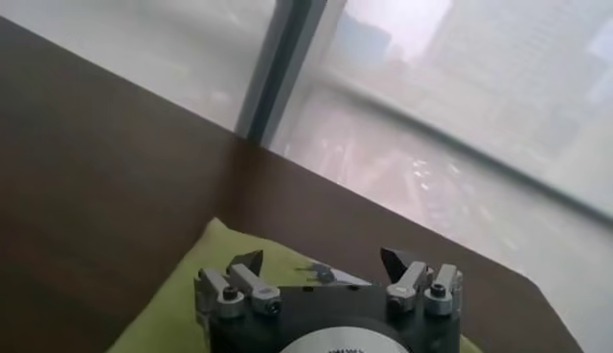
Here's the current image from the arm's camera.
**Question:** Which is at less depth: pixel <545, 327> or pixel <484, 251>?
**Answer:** pixel <545, 327>

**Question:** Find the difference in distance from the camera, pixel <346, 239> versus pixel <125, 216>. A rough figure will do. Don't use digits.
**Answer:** thirteen centimetres

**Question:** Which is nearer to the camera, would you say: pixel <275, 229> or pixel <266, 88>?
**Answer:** pixel <275, 229>

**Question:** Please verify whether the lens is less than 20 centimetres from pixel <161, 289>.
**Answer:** no

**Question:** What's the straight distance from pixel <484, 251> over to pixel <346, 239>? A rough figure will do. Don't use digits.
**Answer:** fifty-six centimetres

